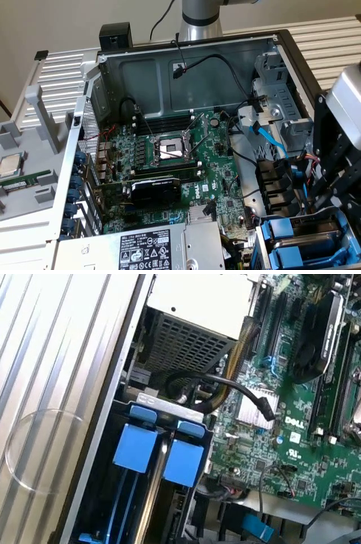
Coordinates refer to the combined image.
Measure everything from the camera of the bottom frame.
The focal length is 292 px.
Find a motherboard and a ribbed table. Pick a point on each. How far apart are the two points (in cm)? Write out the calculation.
Motherboard: at (319, 404), depth ~ 35.3 cm
Ribbed table: at (23, 346), depth ~ 32.4 cm
Offset in the image plane ~ 35.2 cm
Depth offset = 35.3 - 32.4 = 2.9 cm
Distance = sqrt(offset in the image plane**2 + depth offset**2) = sqrt(35.2**2 + 2.9**2) = 35.3 cm
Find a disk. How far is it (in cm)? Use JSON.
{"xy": [182, 461], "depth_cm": 18.2}
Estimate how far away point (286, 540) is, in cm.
25.8
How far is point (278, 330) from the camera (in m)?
0.347
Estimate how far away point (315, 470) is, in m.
0.354
